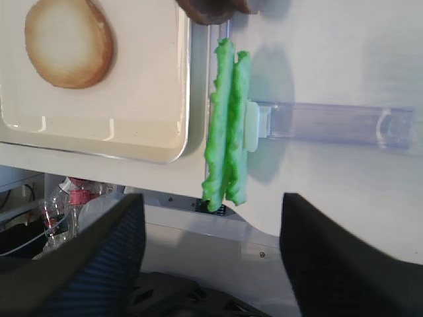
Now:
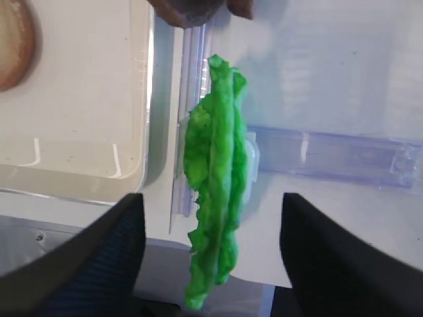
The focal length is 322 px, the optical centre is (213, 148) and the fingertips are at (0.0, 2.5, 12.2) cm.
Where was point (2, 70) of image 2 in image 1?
[92, 69]
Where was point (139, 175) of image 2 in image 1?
[181, 144]
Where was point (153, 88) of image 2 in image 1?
[190, 77]
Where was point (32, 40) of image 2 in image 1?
[111, 48]
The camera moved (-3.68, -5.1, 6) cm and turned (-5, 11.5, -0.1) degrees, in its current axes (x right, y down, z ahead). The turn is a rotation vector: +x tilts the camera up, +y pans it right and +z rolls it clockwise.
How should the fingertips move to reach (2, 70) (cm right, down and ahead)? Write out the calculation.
Same point in image 1: (92, 69)
Lens distortion: small
With the camera's turn undone = (92, 69) rotated by (5, -11.5, 0.1) degrees = (6, 28)
Parallax in y = 28 - 70 = -42 px
Pixels from centre = 28 - 148 = -120 px
Depth = (focal length · move down - pixels from centre · move ahead) / parallax = (322 · (-5.1) - (-120) · 6) / (-42) = (-1642.2 - (-720)) / (-42) = -922.2 / (-42) = 22.0 cm
Right of the camera ≈ -14.3 cm
Down from the camera ≈ -5.3 cm
From the fingertips = (right, down, depth) - fingertips = (-14.3, -5.3, 22.0) - (0.0, 2.5, 12.2) = (-14.3, -7.8, 9.8) cm
Between the fingers? no
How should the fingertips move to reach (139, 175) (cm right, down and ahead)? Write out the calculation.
Same point in image 1: (181, 144)
Lens distortion: small
With the camera's turn undone = (181, 144) rotated by (5, -11.5, 0.1) degrees = (113, 115)
Parallax in y = 115 - 175 = -60 px
Pixels from centre = 115 - 148 = -33 px
Depth = (focal length · move down - pixels from centre · move ahead) / parallax = (322 · (-5.1) - (-33) · 6) / (-60) = (-1642.2 - (-198)) / (-60) = -1444.2 / (-60) = 24.1 cm
Right of the camera = (x - centre x) · depth / focal length = (139 - 213) · 24.1 / 322 = -5.5 cm
Down from the camera = (y - centre y) · depth / focal length = (175 - 148) · 24.1 / 322 = 2.0 cm
From the fingertips = (right, down, depth) - fingertips = (-5.5, 2.0, 24.1) - (0.0, 2.5, 12.2) = (-5.5, -0.5, 11.9) cm
Between the fingers? no
